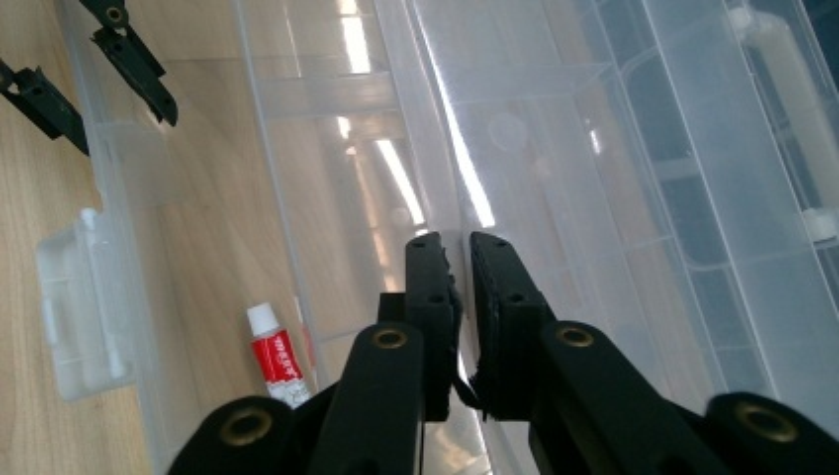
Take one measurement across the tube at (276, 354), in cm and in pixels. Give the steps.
Physical size ≈ 2.0 cm
Edge pixels: (257, 362), (292, 349)
Size in the image = √((292 - 257)² + (362 - 349)²) = 37 px
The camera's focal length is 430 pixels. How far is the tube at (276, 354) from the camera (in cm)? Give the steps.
Depth = focal length × physical size / size in the image = 430 × 2.0 / 37 = 23.2 cm
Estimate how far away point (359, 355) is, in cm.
6.7
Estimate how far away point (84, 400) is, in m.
0.219
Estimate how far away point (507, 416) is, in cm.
8.3
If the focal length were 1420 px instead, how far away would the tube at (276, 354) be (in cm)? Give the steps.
Depth = focal length × physical size / size in the image = 1420 × 2.0 / 37 = 76.8 cm
